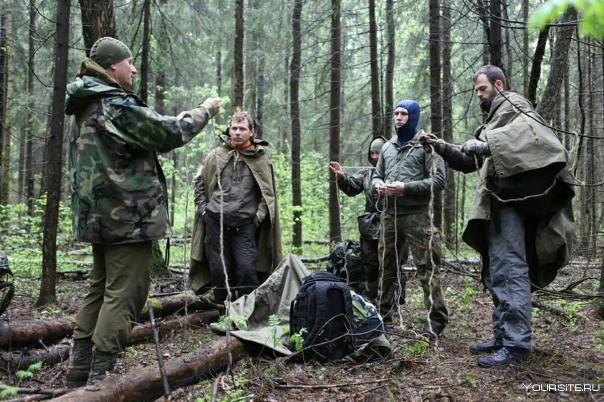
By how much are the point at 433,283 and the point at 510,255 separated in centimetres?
102

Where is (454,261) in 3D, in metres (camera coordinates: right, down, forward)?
(2.71, 1.08, 8.49)

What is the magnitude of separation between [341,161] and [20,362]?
1247 cm

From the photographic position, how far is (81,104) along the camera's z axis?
3.34 m

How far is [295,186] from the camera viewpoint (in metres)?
13.9

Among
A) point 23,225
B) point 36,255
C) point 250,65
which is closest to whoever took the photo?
point 36,255

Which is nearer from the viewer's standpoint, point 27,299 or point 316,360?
point 316,360

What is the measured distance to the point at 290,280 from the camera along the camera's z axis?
16.0ft

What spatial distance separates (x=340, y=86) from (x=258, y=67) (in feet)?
29.4

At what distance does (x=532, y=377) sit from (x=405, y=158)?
2306 mm

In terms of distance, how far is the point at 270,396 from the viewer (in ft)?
10.5

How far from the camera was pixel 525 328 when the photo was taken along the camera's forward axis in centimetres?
361

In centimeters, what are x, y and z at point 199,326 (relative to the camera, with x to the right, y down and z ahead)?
(-110, 135, 510)

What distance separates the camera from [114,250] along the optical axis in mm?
3277

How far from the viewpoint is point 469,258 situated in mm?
10438

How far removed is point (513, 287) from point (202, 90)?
55.2 ft

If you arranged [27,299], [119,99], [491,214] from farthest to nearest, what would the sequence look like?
[27,299]
[491,214]
[119,99]

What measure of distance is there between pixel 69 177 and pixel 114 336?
1.22 meters

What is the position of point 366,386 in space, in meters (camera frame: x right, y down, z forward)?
(0.45, 1.31, 3.35)

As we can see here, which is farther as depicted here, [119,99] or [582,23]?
[119,99]

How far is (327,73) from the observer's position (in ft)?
41.4

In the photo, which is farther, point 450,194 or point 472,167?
point 450,194

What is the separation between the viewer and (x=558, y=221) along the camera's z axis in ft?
12.4
